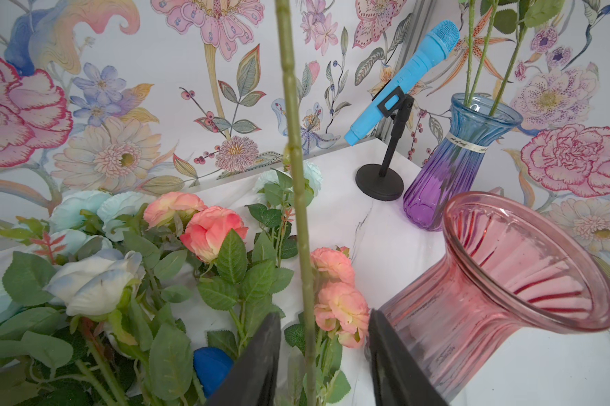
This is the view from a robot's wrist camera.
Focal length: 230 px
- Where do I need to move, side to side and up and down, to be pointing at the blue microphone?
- Right: 17.4 cm, up: 12.6 cm.
